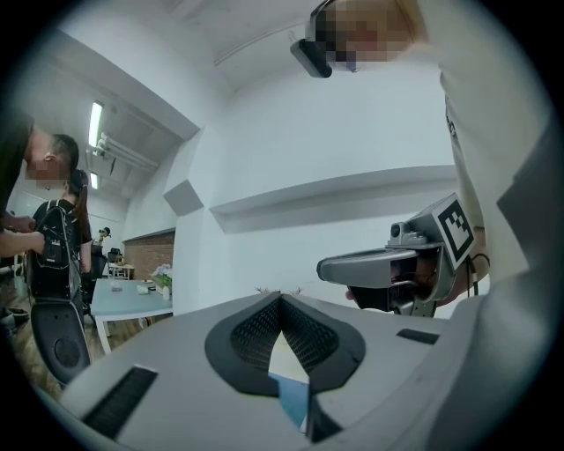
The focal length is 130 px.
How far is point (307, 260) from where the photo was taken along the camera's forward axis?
2.117ft

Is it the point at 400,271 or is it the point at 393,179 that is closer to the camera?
the point at 400,271

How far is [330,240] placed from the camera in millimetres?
621

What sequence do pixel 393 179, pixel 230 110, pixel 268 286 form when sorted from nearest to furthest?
pixel 393 179 < pixel 268 286 < pixel 230 110

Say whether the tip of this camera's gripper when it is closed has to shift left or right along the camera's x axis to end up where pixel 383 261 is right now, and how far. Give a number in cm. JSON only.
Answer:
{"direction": "right", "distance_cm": 8.5}

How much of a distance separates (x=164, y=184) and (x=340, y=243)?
83.15 inches

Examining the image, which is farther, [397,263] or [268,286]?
[268,286]

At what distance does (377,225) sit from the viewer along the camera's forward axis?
54.6 centimetres

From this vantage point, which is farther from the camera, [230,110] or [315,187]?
[230,110]

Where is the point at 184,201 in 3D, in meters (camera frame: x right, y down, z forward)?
(-0.673, -0.170, 0.789)

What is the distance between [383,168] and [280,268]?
66.9cm

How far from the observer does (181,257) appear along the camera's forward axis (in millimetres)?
783

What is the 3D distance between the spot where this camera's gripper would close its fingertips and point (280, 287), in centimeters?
62.0

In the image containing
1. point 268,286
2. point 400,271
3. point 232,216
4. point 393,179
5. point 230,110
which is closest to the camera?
point 400,271

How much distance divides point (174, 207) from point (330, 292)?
3.901ft

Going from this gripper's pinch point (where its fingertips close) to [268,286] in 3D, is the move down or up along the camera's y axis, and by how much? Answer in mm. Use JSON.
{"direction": "down", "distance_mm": 283}

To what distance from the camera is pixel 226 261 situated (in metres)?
0.84

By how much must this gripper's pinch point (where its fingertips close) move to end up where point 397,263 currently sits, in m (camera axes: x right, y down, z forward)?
(0.101, -0.017, -0.010)

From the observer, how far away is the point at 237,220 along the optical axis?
0.88m

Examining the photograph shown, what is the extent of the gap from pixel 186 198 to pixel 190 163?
23.4 centimetres

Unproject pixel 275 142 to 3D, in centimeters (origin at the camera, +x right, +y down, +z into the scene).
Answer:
(-4.0, -47.8, 68.5)

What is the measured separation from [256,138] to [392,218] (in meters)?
0.90

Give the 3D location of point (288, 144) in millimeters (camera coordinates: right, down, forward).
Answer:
(33, -438, 643)

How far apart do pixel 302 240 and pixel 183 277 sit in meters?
0.81

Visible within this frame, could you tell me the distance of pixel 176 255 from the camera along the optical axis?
2.712 feet

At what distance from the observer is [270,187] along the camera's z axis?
625 millimetres

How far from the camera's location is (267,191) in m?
0.63
